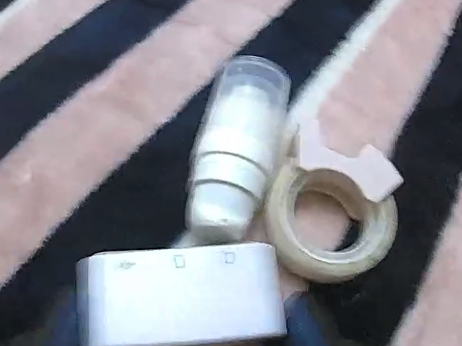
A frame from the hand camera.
Width-wise, the small white bottle comes in at 25 millimeters.
Comparing the striped blanket at <22, 25> and the small white bottle, the more distant object is the striped blanket.
